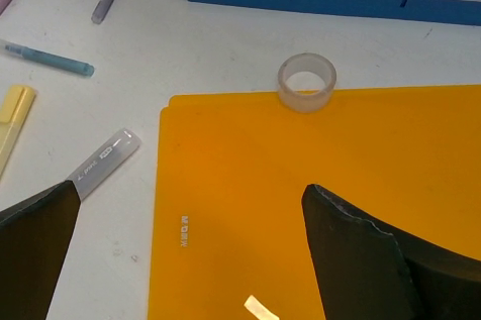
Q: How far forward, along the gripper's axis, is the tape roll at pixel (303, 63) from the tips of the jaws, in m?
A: About 0.204 m.
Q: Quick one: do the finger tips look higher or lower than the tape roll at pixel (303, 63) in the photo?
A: Lower.
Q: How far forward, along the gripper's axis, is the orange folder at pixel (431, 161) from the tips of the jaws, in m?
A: About 0.110 m.
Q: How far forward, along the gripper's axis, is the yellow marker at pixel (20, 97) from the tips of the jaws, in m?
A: About 0.192 m.
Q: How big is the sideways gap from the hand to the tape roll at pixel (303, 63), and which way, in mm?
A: Right by 92 mm.
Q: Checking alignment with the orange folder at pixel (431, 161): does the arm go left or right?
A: Right.
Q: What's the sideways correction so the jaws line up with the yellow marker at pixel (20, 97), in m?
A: Left by 0.172 m.
